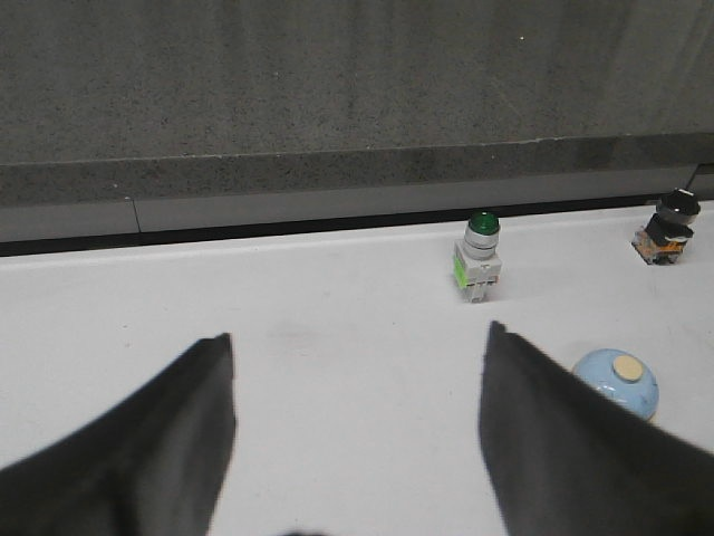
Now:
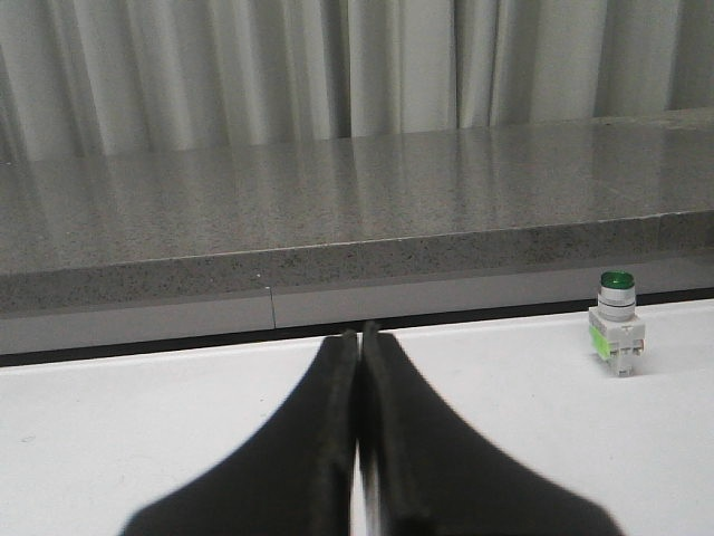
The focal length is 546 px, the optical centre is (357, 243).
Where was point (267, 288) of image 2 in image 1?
[126, 198]
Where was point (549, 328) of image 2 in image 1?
[420, 243]
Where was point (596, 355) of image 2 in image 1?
[456, 281]
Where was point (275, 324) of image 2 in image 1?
[139, 228]
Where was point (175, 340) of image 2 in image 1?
[24, 243]
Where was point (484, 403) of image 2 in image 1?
[349, 332]
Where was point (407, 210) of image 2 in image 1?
[289, 105]
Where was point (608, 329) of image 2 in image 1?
[468, 267]
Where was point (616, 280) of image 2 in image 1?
[483, 226]
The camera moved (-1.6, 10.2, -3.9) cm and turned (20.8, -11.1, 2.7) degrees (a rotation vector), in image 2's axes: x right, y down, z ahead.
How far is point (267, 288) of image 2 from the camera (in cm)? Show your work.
Same point in image 1: (126, 198)
Lens distortion: small
Corrected for the turn = (126, 198) rotated by (-20.8, 11.1, -2.7) degrees = (240, 406)
Shift in y = 406 - 288 = 118 px
Pixels from centre = 406 - 243 = 163 px
Depth = (focal length × move down - pixels from centre × move ahead) / shift = (546 × 10.2 - 163 × (-3.9)) / 118 = (5569.2 - (-635.7)) / 118 = 6204.9 / 118 = 52.6 cm
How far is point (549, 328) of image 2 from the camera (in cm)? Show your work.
Same point in image 1: (420, 243)
Lens distortion: small
Corrected for the turn = (420, 243) rotated by (-20.8, 11.1, -2.7) degrees = (546, 450)
Shift in y = 450 - 328 = 122 px
Pixels from centre = 450 - 243 = 207 px
Depth = (focal length × move down - pixels from centre × move ahead) / shift = (546 × 10.2 - 207 × (-3.9)) / 122 = (5569.2 - (-807.3)) / 122 = 6376.5 / 122 = 52.3 cm
